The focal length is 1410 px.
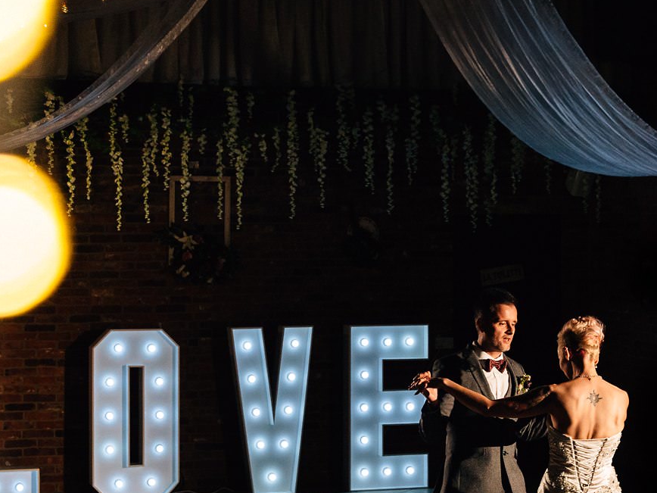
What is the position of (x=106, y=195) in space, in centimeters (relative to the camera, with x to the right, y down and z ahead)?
(-156, -36, 987)

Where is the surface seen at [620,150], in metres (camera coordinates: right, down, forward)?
(1.26, -0.42, 6.16)

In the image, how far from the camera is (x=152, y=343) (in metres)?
9.81

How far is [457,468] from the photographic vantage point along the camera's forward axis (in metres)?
5.71

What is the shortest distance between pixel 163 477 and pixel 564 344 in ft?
16.2

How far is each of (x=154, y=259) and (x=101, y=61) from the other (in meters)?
1.57

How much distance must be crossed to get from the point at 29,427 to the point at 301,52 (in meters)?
3.22

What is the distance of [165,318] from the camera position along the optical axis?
33.1 ft

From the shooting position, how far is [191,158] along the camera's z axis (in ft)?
32.9

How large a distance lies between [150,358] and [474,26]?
16.0ft

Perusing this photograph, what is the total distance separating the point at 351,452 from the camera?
403 inches

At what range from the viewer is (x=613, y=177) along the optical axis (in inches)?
414

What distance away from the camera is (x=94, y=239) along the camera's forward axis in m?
9.86

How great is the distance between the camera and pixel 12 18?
5.92 metres

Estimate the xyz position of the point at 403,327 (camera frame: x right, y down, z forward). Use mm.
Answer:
(547, 591, 10300)

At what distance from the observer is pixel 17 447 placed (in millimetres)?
9730

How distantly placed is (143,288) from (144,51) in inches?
173

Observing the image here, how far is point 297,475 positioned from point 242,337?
116cm
